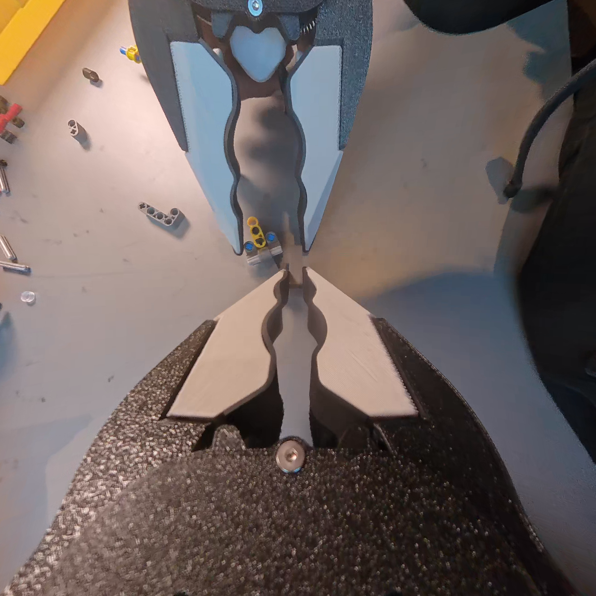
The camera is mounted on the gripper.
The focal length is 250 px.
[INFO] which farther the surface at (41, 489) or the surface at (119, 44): The surface at (119, 44).
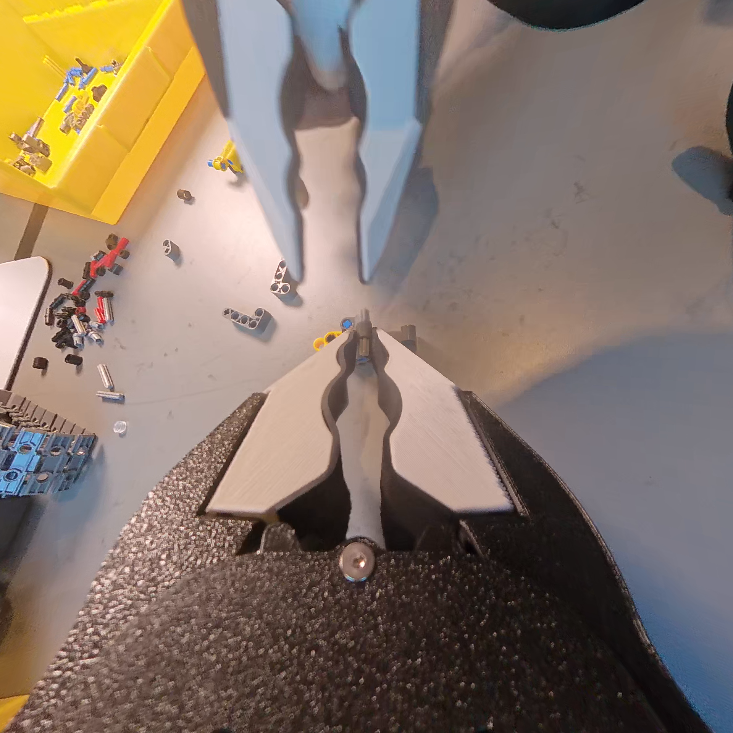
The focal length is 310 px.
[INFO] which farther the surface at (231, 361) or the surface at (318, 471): The surface at (231, 361).
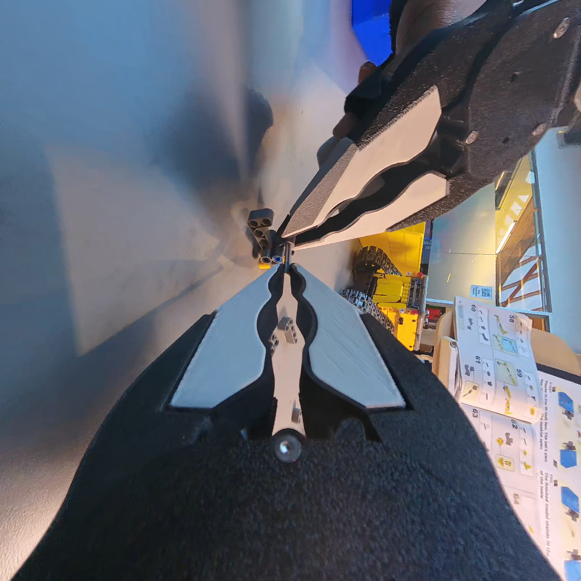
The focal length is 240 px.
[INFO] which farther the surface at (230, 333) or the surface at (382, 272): The surface at (382, 272).
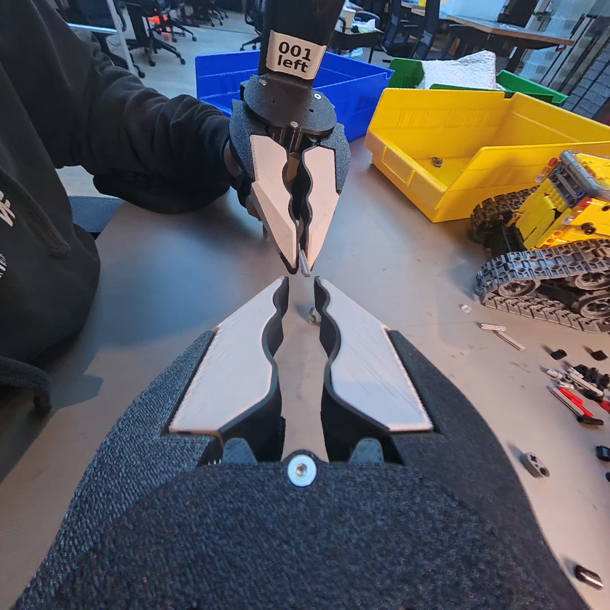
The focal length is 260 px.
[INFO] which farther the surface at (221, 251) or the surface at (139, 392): The surface at (221, 251).
